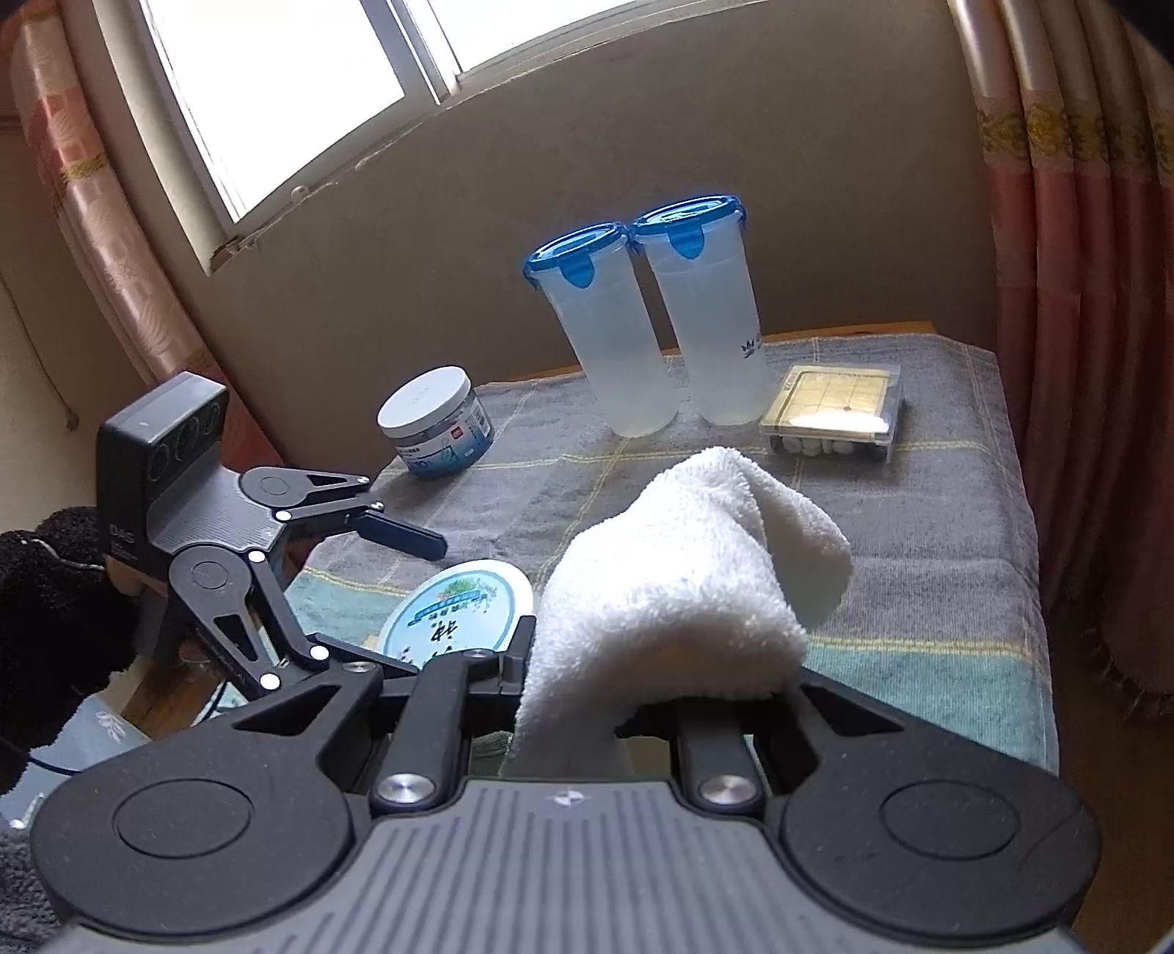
> Please estimate how far the cloth @ (935, 627) lies from the small white-lidded jar @ (438, 425). No need to be exact. Tell me briefly.
The distance is about 0.43 m.
> How about the small white-lidded jar @ (438, 425), does it exceed 0.04 m across? (yes/no)
yes
> camera to the white towel distance pls
No need to be exact. Tell me briefly.
0.08 m or so.
